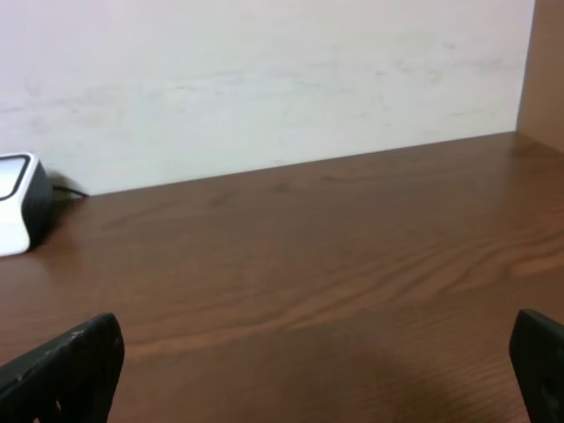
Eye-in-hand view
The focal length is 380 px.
The distance from the camera to point (481, 169) minus the distance to point (452, 344) comes out to 253 mm.
The z-distance from the camera to point (376, 335) is 299 mm.
Depth comparison of point (170, 383) and point (240, 116): the farther is point (240, 116).
The camera is separated from point (237, 250) by 426 mm.
The distance between the camera and point (229, 313) comes out to 343 mm.
A straight line from point (237, 250) to point (240, 116) would be 233 mm long.
The estimated distance from point (170, 383) to point (229, 313) is 76 mm.
